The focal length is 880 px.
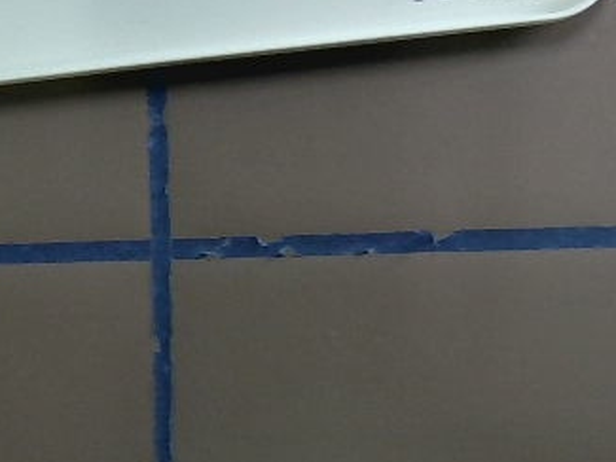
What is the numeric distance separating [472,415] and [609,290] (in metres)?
0.082

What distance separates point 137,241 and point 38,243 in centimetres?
5.0

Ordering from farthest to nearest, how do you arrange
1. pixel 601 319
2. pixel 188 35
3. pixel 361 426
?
pixel 188 35
pixel 361 426
pixel 601 319

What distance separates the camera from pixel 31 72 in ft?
1.414

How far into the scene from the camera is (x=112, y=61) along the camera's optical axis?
422 millimetres

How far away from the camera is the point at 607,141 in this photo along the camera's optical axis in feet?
1.228

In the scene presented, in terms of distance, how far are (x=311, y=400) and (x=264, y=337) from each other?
0.036 meters

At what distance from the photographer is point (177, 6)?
1.390 feet

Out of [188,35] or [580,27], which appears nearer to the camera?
[580,27]

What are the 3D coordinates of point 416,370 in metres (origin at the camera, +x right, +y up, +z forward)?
(0.048, -0.063, 0.390)

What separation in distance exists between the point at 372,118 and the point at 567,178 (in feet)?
0.303

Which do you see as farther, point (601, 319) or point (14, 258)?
point (14, 258)

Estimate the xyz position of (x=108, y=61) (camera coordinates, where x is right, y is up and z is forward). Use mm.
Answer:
(-92, 80, 424)

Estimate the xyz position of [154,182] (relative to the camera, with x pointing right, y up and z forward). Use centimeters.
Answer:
(-7.2, 2.3, 42.4)

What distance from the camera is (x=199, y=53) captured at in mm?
409

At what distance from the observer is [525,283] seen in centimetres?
38.0

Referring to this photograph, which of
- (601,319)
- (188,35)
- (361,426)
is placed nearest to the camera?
(601,319)

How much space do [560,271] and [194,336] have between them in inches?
6.71

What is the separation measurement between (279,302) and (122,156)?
10.3 centimetres

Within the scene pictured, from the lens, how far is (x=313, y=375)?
0.402 metres

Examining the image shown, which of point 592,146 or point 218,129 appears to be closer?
point 592,146

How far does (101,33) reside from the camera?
43.2 centimetres

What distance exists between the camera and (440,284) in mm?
389
